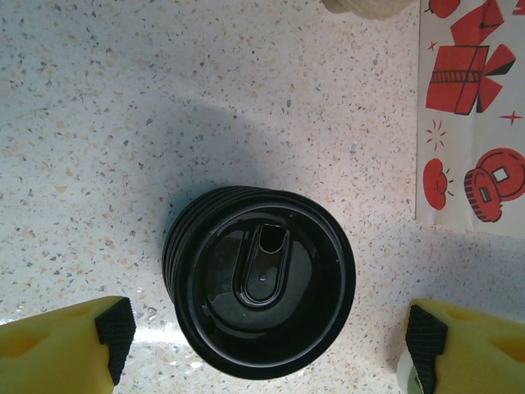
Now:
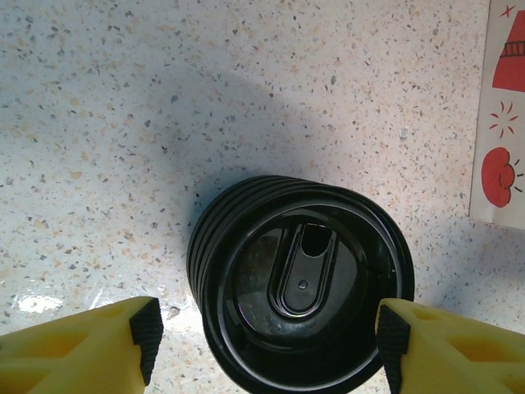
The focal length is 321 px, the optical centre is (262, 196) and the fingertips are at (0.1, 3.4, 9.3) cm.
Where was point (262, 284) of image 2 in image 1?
[227, 278]
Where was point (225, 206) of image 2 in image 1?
[194, 211]
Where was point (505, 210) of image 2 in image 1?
[443, 212]
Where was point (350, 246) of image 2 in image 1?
[304, 244]
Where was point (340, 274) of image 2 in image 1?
[295, 268]
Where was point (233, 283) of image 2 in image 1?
[202, 277]
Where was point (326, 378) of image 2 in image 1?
[285, 356]
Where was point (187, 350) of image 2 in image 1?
[164, 348]
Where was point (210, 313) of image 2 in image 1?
[182, 302]
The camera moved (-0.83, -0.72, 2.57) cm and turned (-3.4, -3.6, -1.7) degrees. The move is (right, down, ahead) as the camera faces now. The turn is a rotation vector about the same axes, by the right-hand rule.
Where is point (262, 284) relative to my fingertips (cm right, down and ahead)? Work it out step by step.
In image 1: (227, 278)
Lens distortion: small
With the camera's turn undone = (227, 278) rotated by (3.4, 3.6, 1.7) degrees = (246, 257)
Parallax in y = 257 - 284 = -27 px
Pixels from centre = 257 - 196 = 61 px
Depth = (focal length * move down - pixels from centre * move ahead) / parallax = (321 * (-0.72) - 61 * 2.57) / (-27) = (-231.12 - 156.77) / (-27) = -387.89 / (-27) = 14.4 cm
Right of the camera = (x - centre x) * depth / focal length = (262 - 262) * 14.4 / 321 = 0.0 cm
Down from the camera = (y - centre y) * depth / focal length = (284 - 196) * 14.4 / 321 = 3.9 cm
From the fingertips = (right, down, depth) - fingertips = (0.0, 3.9, 14.4) - (0.1, 3.4, 9.3) = (-0.1, 0.5, 5.1) cm
If I closed now, would that point be between the fingertips? no
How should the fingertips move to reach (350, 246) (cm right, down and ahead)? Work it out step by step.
In image 1: (304, 244)
Lens distortion: small
With the camera's turn undone = (304, 244) rotated by (3.4, 3.6, 1.7) degrees = (323, 227)
Parallax in x = 323 - 350 = -27 px
Pixels from centre = 323 - 262 = 61 px
Depth = (focal length * move right - pixels from centre * move ahead) / parallax = (321 * (-0.83) - 61 * 2.57) / (-27) = (-266.43 - 156.77) / (-27) = -423.2 / (-27) = 15.7 cm
Right of the camera = (x - centre x) * depth / focal length = (350 - 262) * 15.7 / 321 = 4.3 cm
Down from the camera = (y - centre y) * depth / focal length = (246 - 196) * 15.7 / 321 = 2.4 cm
From the fingertips = (right, down, depth) - fingertips = (4.3, 2.4, 15.7) - (0.1, 3.4, 9.3) = (4.2, -1.0, 6.4) cm
If I closed now, would that point be between the fingertips? no
